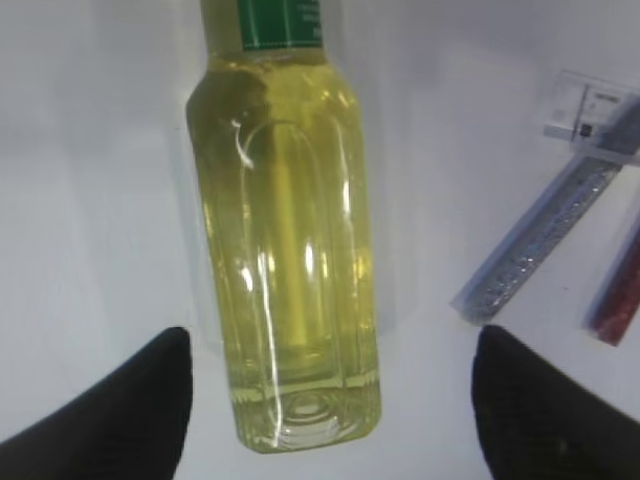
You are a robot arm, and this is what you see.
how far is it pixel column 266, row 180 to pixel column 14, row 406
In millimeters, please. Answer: ~172 millimeters
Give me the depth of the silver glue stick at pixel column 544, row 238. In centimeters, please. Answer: Around 24.2 centimeters.
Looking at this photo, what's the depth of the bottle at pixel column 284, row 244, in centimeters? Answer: Depth: 17.6 centimeters.
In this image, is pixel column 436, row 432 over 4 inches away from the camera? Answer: yes
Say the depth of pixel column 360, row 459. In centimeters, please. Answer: Roughly 27.5 centimeters from the viewpoint.
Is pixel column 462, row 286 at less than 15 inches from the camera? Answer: yes
